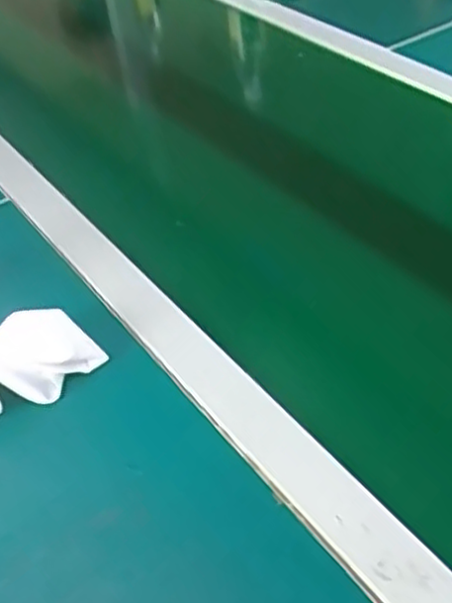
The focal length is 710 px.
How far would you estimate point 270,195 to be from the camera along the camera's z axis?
1.77 meters

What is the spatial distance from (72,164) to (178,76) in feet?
1.13

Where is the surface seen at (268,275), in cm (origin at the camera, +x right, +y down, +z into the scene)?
(10.9, -6.2, 179.6)

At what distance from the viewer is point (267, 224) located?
1.81m

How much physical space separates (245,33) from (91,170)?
0.62m

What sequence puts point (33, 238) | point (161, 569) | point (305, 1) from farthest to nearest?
point (305, 1) > point (33, 238) > point (161, 569)

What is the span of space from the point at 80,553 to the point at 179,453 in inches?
3.29

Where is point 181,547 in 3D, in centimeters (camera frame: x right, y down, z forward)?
(-2.5, 13.8, 39.4)

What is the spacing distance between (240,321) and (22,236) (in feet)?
3.93

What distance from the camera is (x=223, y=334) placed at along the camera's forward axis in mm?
1882

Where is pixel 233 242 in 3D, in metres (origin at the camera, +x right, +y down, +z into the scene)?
(0.023, -0.151, 1.860)

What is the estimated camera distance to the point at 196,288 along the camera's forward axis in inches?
76.14

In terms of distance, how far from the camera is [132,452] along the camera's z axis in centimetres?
44.6

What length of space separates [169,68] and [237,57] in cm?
30.9

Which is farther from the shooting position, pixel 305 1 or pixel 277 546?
pixel 305 1

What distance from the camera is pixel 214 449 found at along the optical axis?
1.441ft

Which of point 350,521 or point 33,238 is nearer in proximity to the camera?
point 350,521

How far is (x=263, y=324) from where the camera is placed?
6.053 feet

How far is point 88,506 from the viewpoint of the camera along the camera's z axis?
419 millimetres

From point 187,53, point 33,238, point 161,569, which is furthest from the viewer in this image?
point 187,53

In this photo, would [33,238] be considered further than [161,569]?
Yes

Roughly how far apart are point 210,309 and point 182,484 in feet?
4.96

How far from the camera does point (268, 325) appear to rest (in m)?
1.83
